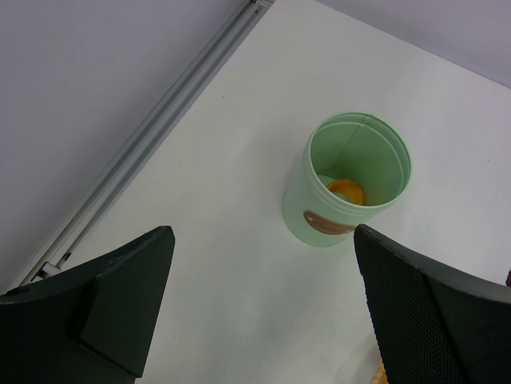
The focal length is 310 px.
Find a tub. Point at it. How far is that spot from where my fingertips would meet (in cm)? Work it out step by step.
Where the fingertips would meet: at (261, 232), depth ≈ 14.9 cm
Tub: at (315, 198), depth ≈ 30.8 cm
Forward = object depth − fingertip depth = 30.8 − 14.9 = 15.9 cm
Right of the fingertips ≈ 5.4 cm
Down from the fingertips ≈ -1.3 cm
Straight-line distance = √(forward² + right² + down²) = √(15.9² + 5.4² + (-1.3)²) = 16.8 cm
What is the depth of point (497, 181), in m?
0.483
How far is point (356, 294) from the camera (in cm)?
39.9
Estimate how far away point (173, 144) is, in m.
0.462
